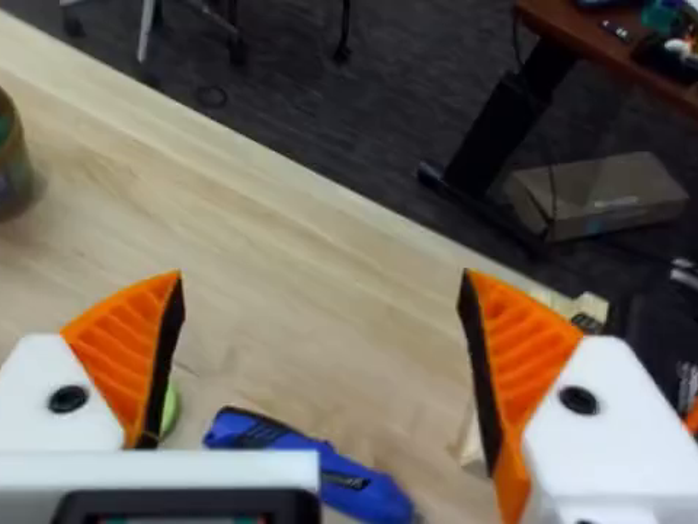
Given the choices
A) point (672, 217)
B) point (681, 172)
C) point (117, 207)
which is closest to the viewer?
point (117, 207)

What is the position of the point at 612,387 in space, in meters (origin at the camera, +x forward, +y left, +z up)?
(0.129, -0.061, -0.029)

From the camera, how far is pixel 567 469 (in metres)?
0.11

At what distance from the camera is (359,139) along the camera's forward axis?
2.00 m

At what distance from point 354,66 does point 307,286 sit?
1.78 m

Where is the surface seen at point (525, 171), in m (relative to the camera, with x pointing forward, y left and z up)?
(1.933, -0.623, 0.323)

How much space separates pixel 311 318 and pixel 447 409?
17.8 cm

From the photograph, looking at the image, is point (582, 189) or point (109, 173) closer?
point (109, 173)

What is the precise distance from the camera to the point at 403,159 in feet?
6.57

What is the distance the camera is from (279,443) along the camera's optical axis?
1.624 ft

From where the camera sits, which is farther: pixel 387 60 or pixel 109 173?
pixel 387 60

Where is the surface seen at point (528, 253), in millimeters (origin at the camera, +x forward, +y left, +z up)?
(1913, -625, 29)

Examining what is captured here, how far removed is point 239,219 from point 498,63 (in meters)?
2.13

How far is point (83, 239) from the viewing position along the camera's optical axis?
23.00 inches

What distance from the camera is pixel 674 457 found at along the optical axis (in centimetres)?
11.0

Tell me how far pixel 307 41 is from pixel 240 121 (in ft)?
1.81

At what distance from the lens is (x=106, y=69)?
716mm

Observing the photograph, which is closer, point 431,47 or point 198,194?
point 198,194

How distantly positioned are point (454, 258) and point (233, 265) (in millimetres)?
283

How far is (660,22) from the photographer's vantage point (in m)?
1.30

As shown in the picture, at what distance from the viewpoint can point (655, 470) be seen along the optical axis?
4.24 inches

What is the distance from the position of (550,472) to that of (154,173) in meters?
0.63

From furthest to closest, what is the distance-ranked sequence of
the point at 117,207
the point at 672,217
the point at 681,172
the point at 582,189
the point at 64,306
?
the point at 681,172
the point at 672,217
the point at 582,189
the point at 117,207
the point at 64,306
